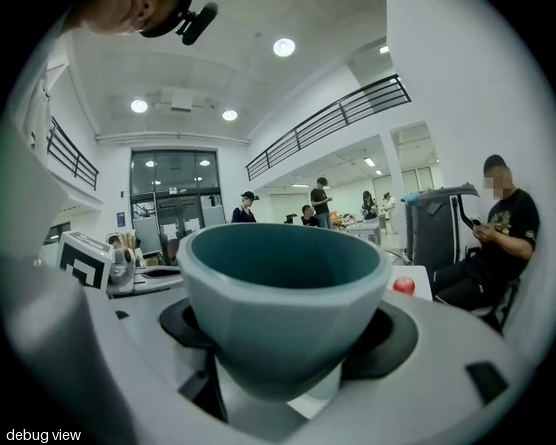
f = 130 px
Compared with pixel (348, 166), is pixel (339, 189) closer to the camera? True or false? false
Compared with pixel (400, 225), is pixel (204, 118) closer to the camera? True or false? false
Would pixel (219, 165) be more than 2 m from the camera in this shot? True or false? true
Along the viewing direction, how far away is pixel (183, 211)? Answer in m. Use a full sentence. The z-distance from the camera to pixel (183, 211) is 4.37 m.
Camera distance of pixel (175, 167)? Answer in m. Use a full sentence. The estimated depth of pixel (175, 167) from the camera is 4.16 m.
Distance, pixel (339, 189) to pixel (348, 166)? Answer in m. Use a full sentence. The distance separating pixel (339, 189) and pixel (348, 166) is roughly 2.57 m.
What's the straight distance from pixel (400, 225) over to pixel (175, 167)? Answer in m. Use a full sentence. The straight-line distance between pixel (400, 225) and pixel (175, 167) is 7.18 m.
